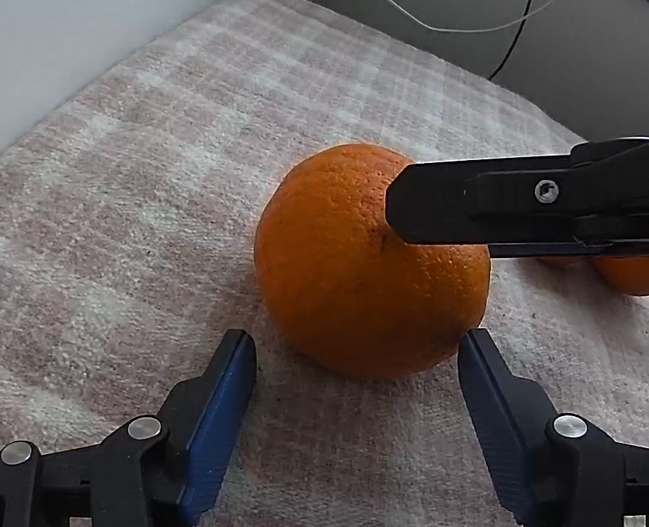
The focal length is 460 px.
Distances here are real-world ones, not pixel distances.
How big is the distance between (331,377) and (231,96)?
0.151 m

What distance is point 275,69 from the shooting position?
9.73 inches

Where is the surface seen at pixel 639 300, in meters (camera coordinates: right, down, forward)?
(0.188, 0.027, 0.228)

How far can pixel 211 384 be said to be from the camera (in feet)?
0.310

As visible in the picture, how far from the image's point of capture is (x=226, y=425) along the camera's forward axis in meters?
0.093

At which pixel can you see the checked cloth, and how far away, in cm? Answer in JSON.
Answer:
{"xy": [83, 263], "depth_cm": 13.3}

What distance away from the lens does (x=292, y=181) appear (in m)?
0.125

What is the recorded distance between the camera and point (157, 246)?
14.8 cm

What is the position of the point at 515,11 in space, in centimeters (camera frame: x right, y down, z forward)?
(20.3, -26.9, 40.7)

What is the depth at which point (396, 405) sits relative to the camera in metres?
0.140

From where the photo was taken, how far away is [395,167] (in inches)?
5.00

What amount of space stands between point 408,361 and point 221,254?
74mm

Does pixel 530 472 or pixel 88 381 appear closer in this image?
pixel 530 472

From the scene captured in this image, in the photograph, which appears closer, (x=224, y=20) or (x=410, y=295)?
(x=410, y=295)

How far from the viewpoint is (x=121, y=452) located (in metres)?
0.072

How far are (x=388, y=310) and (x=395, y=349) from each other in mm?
12

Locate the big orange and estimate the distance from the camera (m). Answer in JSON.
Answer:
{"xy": [366, 277], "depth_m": 0.108}

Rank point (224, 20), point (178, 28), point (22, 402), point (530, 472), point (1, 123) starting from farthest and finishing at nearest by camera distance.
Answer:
1. point (224, 20)
2. point (178, 28)
3. point (1, 123)
4. point (22, 402)
5. point (530, 472)

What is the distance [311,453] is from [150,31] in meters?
0.231
